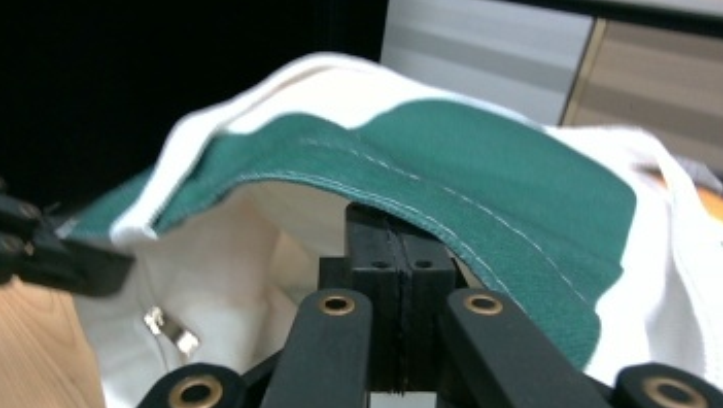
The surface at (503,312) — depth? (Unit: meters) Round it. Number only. 0.07
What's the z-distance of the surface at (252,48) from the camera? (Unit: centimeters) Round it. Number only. 125
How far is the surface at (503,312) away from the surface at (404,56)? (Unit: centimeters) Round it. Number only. 171
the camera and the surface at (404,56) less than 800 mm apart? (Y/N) N.
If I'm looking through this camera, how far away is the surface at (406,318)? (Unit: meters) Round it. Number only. 0.08
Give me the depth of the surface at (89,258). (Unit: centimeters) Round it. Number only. 19
